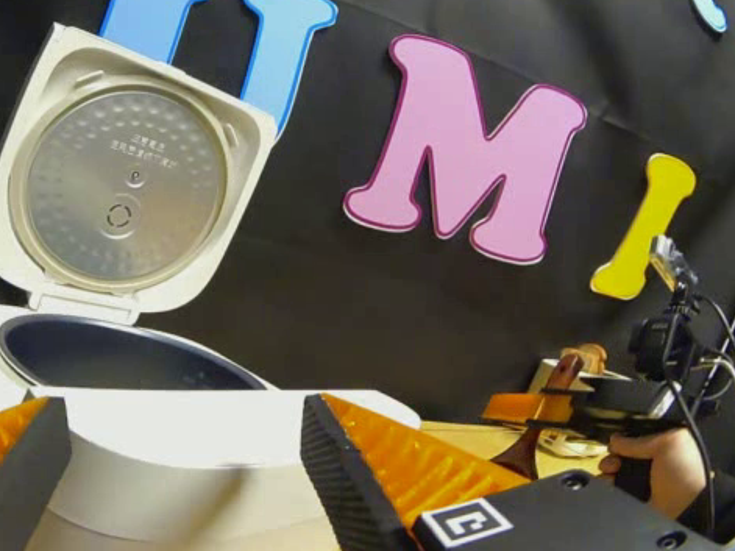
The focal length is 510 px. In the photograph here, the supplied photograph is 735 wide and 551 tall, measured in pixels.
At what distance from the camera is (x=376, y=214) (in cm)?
68.9

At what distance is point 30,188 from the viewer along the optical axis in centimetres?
30.0

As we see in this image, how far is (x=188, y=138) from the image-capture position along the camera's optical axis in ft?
1.26

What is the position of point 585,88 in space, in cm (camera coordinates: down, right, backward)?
(-31.3, 39.0, -73.0)

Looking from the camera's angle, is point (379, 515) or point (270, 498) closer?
point (379, 515)

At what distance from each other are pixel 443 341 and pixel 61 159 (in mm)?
652

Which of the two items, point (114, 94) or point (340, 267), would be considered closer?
point (114, 94)

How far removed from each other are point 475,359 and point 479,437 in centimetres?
16.5

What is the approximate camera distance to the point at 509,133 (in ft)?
2.30

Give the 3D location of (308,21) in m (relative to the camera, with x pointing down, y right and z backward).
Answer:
(-0.378, -0.059, -0.581)

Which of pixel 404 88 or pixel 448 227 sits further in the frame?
pixel 448 227

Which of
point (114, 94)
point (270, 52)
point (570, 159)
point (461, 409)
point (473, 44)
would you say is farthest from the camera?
point (461, 409)

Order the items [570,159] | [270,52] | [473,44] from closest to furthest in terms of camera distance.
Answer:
[270,52] < [473,44] < [570,159]

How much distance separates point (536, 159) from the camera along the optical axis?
0.72m

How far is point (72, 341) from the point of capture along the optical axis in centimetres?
33.2

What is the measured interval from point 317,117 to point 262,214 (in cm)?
16.4

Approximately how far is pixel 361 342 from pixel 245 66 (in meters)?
0.49

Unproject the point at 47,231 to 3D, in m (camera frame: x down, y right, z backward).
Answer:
(-0.032, -0.244, -0.327)

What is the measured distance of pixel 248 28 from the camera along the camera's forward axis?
1.847ft

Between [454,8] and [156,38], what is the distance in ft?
1.44

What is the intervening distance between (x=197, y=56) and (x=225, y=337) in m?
0.46

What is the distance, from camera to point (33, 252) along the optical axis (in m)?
0.32

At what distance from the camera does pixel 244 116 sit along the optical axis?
40.6 centimetres
